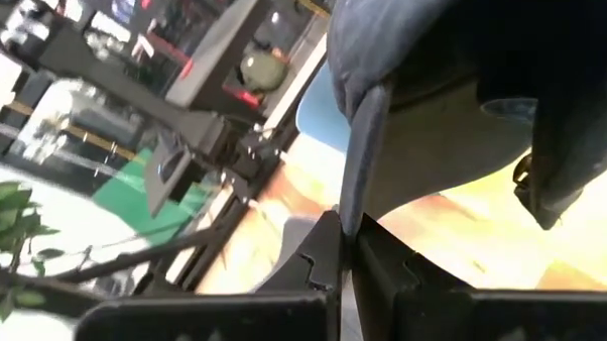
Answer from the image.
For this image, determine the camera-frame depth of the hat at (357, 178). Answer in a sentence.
Judging by eye, the hat at (357, 178) is 0.083 m from the camera.
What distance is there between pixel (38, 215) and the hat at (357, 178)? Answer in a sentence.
Measured in 3D, the distance from pixel (38, 215) to the hat at (357, 178) is 0.555 m.
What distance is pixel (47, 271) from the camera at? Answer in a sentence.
Pixel (47, 271) has a depth from the camera of 0.528 m.
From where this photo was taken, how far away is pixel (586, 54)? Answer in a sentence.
The camera is separated from pixel (586, 54) by 0.096 m.
